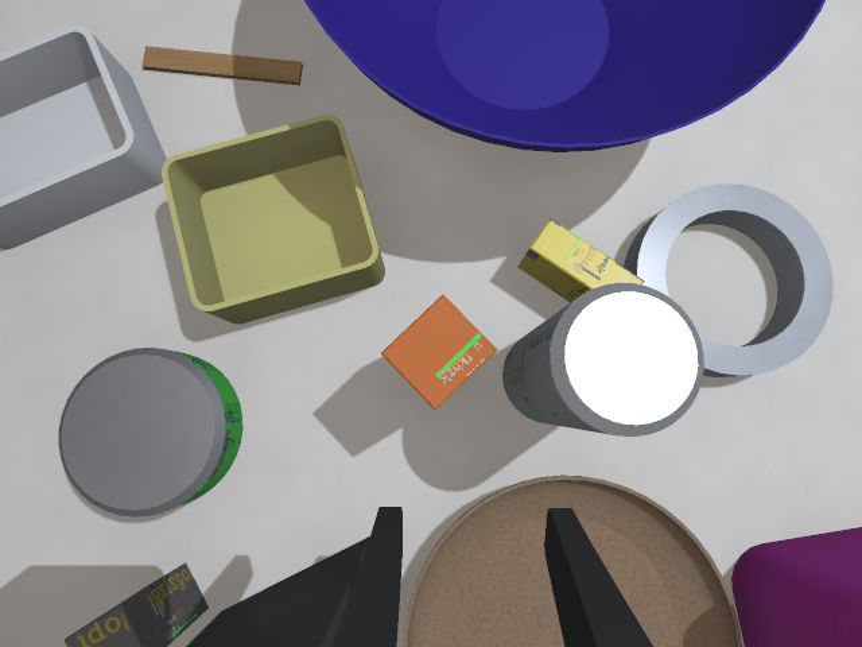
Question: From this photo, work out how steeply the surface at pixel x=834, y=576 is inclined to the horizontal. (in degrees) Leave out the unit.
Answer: 90

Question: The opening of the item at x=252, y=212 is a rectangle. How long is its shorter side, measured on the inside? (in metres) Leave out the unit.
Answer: 0.08

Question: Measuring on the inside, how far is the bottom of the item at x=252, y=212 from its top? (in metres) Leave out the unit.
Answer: 0.04

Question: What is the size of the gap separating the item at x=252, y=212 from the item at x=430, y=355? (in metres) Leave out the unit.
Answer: 0.04

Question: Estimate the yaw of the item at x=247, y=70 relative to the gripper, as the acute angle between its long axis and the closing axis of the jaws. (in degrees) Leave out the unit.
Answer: 6

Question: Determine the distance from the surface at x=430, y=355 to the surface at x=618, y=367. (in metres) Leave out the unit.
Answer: 0.07

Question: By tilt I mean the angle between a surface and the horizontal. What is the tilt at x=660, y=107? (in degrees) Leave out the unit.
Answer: 55

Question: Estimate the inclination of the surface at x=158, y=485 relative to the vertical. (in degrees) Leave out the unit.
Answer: 90

